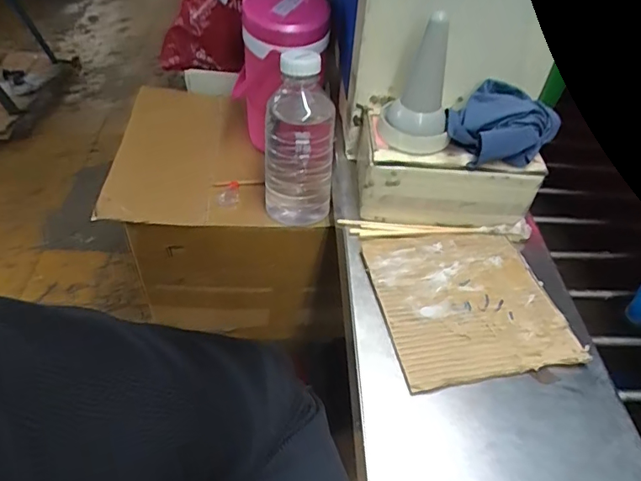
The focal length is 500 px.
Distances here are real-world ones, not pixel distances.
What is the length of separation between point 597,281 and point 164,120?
70.0cm

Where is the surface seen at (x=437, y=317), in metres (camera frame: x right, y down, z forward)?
(0.115, 0.076, 0.495)

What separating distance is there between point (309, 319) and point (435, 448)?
19.00 inches

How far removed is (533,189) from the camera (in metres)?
0.56

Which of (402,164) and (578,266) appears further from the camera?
(578,266)

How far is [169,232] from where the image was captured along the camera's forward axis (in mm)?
697

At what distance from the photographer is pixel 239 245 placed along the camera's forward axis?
0.72 m

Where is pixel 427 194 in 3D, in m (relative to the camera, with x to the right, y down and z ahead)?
(0.122, -0.052, 0.568)

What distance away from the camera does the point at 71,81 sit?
2.28 meters

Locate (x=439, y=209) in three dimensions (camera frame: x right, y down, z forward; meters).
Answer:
(0.138, -0.036, 0.580)

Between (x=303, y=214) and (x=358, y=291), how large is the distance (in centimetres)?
22.6

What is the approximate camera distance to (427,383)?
0.44 m

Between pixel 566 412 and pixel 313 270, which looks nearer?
pixel 566 412

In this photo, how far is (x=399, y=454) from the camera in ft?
1.31

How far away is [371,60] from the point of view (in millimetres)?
584

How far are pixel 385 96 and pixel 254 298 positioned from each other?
1.266 ft

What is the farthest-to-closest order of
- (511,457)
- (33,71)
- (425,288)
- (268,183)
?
(33,71) > (268,183) > (425,288) > (511,457)

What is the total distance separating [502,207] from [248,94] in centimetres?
42.0

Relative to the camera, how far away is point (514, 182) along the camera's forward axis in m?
0.55

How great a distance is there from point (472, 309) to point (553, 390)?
10.1cm

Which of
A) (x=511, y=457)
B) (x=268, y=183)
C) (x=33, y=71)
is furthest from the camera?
(x=33, y=71)

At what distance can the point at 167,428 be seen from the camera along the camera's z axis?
19.0 cm
